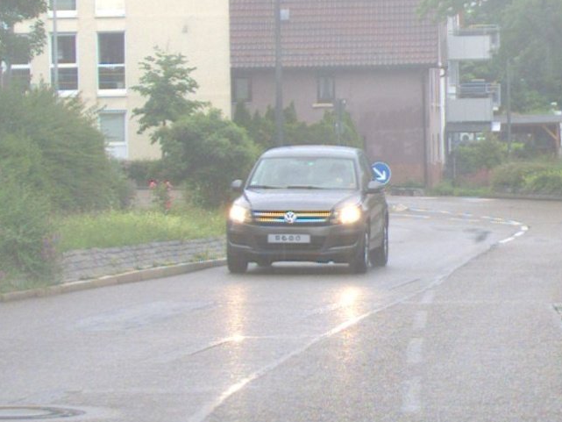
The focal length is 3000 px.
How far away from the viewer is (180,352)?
73.0 ft

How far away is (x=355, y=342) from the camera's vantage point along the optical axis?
23.7 metres

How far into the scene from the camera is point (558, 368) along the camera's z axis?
20.8 meters

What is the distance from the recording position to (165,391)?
18.7 meters

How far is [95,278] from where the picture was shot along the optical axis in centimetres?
3208

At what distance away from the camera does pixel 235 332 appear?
24680mm

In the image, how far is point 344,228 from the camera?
38.0 meters

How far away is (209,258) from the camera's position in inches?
1499
